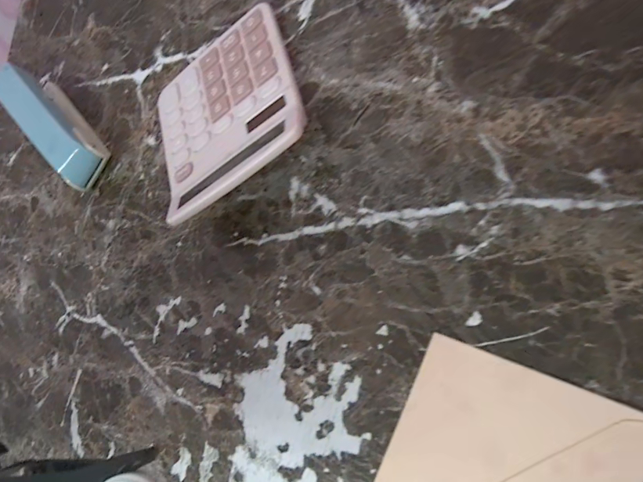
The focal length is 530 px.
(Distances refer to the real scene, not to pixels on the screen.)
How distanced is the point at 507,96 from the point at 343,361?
17.4cm

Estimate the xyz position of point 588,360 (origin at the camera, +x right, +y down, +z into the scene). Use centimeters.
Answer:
(13.1, 5.9, 29.3)

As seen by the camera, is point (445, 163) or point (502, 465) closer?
point (502, 465)

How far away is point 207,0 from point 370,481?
39.4 centimetres

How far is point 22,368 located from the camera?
0.487m

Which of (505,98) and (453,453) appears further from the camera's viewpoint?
(505,98)

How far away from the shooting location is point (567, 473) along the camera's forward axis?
281 millimetres

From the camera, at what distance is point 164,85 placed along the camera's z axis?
483mm

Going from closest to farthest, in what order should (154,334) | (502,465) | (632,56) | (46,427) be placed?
(502,465) < (632,56) < (154,334) < (46,427)

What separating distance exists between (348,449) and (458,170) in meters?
0.172

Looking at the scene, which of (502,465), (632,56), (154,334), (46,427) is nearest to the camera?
(502,465)

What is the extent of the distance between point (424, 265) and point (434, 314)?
2.9 centimetres

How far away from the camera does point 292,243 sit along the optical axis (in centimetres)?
38.4

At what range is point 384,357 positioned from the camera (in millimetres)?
336

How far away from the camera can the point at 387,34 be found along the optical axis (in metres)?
0.393

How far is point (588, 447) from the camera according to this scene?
28.1 centimetres

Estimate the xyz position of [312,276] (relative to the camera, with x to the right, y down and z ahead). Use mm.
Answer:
(-9, 25, 372)

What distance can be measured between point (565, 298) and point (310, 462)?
6.73 inches

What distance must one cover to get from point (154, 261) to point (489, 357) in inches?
10.68

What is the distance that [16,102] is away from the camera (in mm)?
486

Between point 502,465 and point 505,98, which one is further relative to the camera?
point 505,98

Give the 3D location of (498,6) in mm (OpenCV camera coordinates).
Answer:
(99, -126, 364)

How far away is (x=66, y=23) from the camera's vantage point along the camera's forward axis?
0.579 meters
